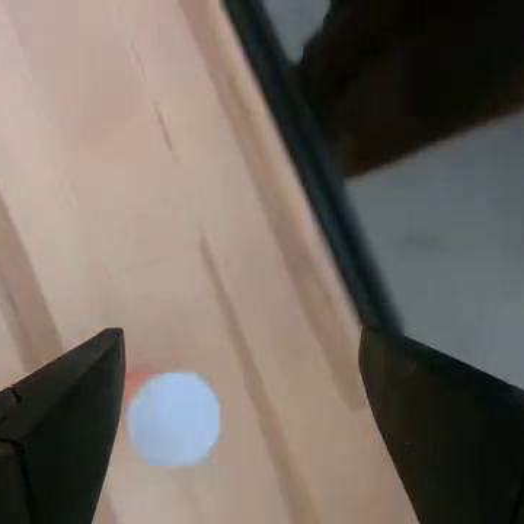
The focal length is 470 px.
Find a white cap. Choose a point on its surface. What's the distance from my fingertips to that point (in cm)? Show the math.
Where the fingertips would meet: pixel (243, 349), depth ≈ 11.0 cm
White cap: pixel (173, 412), depth ≈ 13.1 cm
Forward = object depth - fingertip depth = 13.1 - 11.0 = 2.1 cm
Right of the fingertips ≈ -1.7 cm
Down from the fingertips ≈ 2.1 cm
Distance = √(forward² + right² + down²) = √(2.1² + (-1.7)² + 2.1²) = 3.4 cm
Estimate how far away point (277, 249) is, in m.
0.217
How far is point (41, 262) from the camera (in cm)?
18.9
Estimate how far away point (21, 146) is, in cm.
19.4
